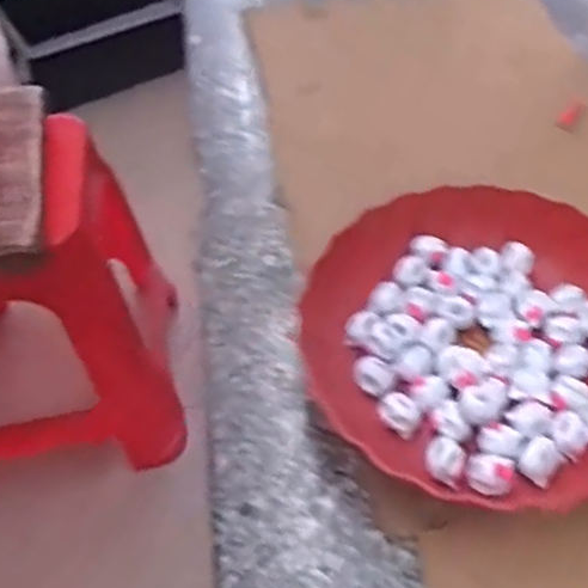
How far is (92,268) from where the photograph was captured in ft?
4.022

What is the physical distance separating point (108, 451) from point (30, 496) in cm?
15.0

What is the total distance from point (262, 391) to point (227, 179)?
0.226 m

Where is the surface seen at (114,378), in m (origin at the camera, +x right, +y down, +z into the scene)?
(-0.292, 0.134, 1.344)

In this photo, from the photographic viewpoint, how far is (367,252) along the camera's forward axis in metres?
0.558

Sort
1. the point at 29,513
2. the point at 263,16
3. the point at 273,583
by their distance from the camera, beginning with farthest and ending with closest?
1. the point at 29,513
2. the point at 263,16
3. the point at 273,583

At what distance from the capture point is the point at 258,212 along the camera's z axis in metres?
0.659

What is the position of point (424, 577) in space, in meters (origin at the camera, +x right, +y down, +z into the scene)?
(0.076, 0.159, 0.453)

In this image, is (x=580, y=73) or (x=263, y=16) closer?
(x=580, y=73)

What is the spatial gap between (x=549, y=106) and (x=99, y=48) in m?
1.757

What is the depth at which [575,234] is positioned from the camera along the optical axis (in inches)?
21.74

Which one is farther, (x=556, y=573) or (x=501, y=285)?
(x=501, y=285)

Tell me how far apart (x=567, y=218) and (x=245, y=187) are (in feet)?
0.930

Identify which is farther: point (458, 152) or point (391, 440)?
point (458, 152)

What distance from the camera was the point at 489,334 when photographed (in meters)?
0.535

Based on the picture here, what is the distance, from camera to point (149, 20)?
2293 mm

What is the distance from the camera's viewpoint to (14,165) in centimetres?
131.3

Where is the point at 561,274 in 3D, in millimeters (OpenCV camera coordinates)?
(199, -14, 559)

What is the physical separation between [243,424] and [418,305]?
0.467 ft

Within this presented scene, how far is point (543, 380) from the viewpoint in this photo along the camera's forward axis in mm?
503

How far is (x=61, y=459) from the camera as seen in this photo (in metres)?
1.385

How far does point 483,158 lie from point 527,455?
329mm

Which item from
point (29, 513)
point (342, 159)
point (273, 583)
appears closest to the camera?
point (273, 583)
